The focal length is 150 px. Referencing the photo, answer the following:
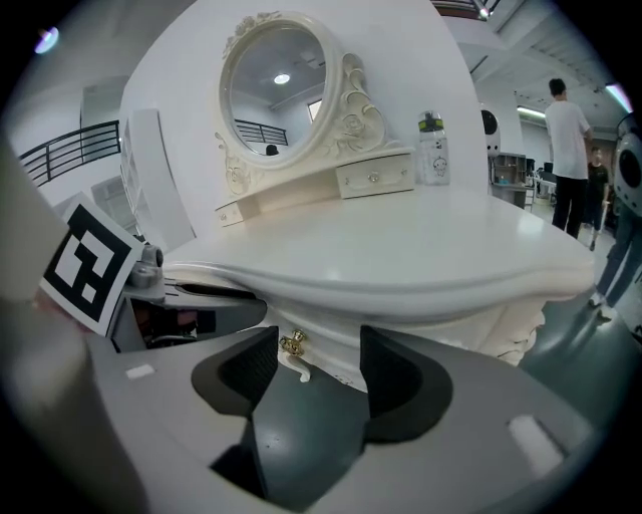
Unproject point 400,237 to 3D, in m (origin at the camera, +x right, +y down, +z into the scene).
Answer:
(0.075, -0.017, 0.127)

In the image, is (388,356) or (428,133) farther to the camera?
(428,133)

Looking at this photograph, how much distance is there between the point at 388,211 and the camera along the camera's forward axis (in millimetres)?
160

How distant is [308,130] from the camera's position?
1.237ft

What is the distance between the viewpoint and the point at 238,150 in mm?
488

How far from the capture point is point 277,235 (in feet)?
0.628

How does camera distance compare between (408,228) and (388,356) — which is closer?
(388,356)

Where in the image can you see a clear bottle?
[431, 152]

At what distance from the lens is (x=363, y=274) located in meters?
0.088

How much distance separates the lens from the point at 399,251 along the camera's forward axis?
0.099 m

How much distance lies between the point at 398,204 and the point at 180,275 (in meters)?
0.468

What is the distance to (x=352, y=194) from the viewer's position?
13.16 inches

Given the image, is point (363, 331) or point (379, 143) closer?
point (363, 331)

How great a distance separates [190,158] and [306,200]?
81.5 cm

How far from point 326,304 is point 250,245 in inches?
5.27

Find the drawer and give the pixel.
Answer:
(340, 336)

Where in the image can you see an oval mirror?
(276,85)

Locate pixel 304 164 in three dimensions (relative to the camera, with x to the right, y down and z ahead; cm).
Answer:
(-4.5, -29.3, 43.9)

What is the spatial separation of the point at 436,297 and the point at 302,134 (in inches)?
21.75

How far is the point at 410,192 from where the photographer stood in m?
0.271
